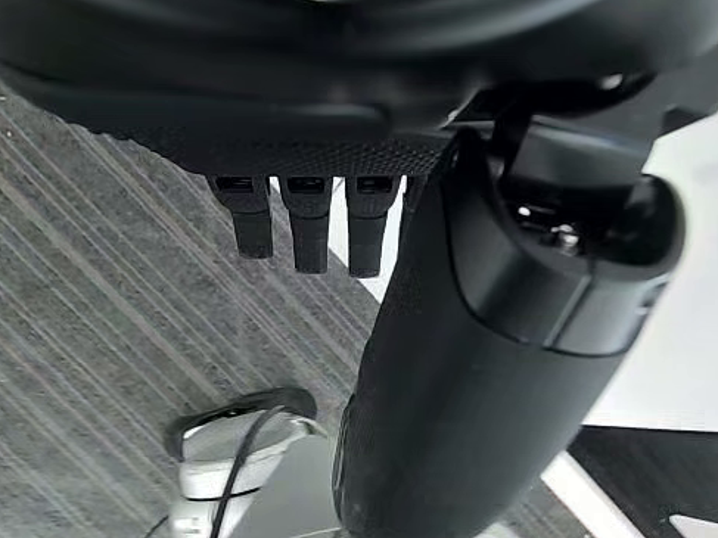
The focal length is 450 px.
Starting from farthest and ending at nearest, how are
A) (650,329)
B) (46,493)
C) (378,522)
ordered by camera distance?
(46,493)
(650,329)
(378,522)

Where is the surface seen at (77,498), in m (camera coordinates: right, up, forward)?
(-0.304, -0.248, 0.479)

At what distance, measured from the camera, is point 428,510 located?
2.95 inches

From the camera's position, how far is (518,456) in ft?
0.223

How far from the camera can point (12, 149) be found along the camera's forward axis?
505 mm

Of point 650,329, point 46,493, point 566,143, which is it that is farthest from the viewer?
point 46,493

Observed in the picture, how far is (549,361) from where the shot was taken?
0.189ft

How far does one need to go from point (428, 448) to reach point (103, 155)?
592 millimetres

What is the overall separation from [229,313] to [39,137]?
30.3 centimetres

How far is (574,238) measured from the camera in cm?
5.7

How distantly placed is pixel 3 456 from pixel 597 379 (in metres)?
0.603

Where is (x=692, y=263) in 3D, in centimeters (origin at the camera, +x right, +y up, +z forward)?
(21.6, 0.4, 29.7)

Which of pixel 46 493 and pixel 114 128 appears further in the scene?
pixel 46 493

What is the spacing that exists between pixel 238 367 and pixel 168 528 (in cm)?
18.5

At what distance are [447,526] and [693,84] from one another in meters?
0.076

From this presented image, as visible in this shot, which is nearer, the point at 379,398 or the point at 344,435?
the point at 379,398

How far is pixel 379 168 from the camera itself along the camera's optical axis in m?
0.097

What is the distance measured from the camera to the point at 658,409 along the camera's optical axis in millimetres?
418

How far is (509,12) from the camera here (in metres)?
0.045

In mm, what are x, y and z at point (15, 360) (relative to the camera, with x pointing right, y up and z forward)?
(-374, -100, 479)

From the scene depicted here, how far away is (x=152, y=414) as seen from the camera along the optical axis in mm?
511

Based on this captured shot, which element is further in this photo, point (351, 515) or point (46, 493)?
point (46, 493)

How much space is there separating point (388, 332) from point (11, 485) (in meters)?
0.585
